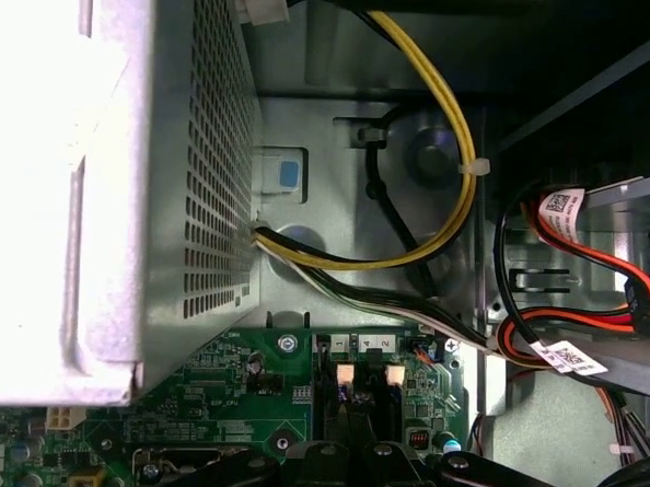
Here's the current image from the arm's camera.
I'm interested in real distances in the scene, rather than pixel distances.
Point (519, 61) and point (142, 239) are 163 millimetres apart.
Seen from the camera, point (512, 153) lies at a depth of 190 millimetres.
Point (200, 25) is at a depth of 77 millimetres.
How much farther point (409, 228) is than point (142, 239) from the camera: 157 millimetres.
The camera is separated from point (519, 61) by 164 millimetres.
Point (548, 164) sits 161 millimetres from the camera.
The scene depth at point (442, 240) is 147 millimetres.
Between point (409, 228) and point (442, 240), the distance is 60 millimetres.
